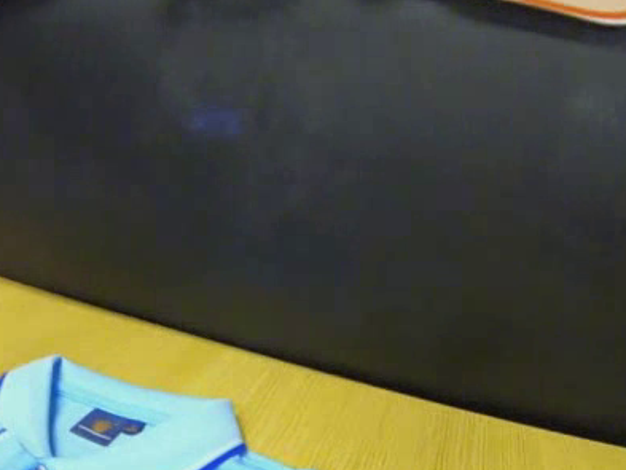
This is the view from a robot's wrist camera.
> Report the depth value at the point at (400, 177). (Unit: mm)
348
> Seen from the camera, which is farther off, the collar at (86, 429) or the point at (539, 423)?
point at (539, 423)
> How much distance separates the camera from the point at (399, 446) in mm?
311
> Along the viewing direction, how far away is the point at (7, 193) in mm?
428
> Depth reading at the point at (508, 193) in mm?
331
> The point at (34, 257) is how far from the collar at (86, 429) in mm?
241
